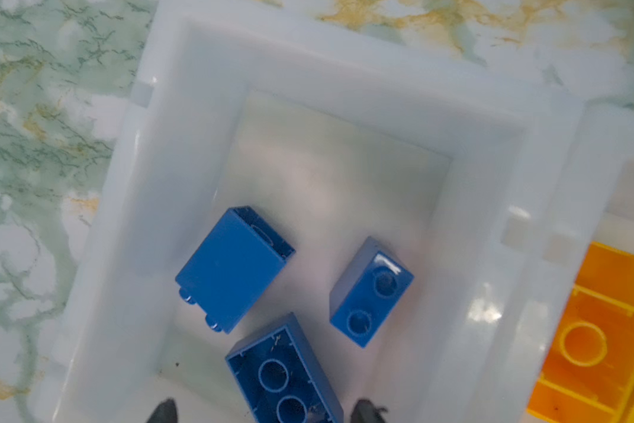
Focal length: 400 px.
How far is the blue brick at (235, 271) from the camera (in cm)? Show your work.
True size ~ 3.2 cm
Endpoints: (200, 244), (262, 292)
Size in pixels = sqrt((262 - 200)**2 + (292 - 244)**2) = 78 px
Distance = focal length * true size / size in pixels = 400 * 3.2 / 78 = 16.4 cm
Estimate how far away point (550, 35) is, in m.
0.169
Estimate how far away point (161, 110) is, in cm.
12.3
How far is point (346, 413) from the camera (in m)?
0.186
